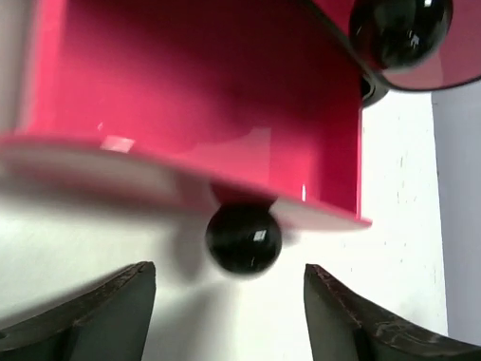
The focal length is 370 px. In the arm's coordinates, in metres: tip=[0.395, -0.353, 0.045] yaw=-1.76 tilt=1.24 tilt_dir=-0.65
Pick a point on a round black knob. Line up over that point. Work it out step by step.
Round black knob: pixel (244, 233)
Spot straight below the gripper: (227, 271)
Error right in the image ≈ -0.004 m
Error up in the image ≈ 0.015 m
Image right, in the arm's axes = (cos(yaw), sin(yaw)) = (cos(-1.76), sin(-1.76)) = (-0.188, -0.982)
Image up, in the arm's axes = (-sin(yaw), cos(yaw)) = (0.982, -0.188)
Move = error right * image right + error up * image up = -0.004 * (-0.188, -0.982) + 0.015 * (0.982, -0.188) = (0.015, 0.001) m
Target = tip + move = (0.395, -0.353) + (0.015, 0.001) = (0.410, -0.352) m
Distance to move = sqrt(0.015^2 + 0.001^2) = 0.015 m
Lined up before the move (within 0.02 m)? 0.015 < 0.02, so yes
